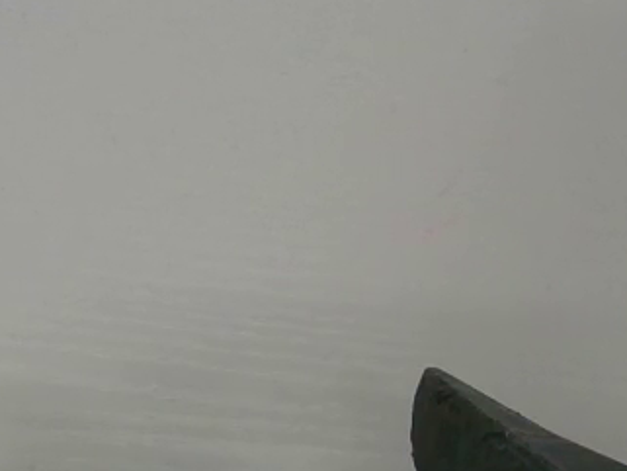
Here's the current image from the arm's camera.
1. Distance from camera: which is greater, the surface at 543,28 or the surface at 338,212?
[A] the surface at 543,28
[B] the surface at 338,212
[A] the surface at 543,28
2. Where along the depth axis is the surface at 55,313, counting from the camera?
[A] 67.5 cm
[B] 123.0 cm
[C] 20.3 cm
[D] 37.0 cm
[C] 20.3 cm
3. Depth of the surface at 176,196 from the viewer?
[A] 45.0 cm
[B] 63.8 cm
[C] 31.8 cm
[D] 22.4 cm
[D] 22.4 cm
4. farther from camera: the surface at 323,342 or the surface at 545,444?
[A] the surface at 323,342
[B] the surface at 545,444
[A] the surface at 323,342
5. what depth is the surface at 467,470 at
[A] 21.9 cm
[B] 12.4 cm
[B] 12.4 cm
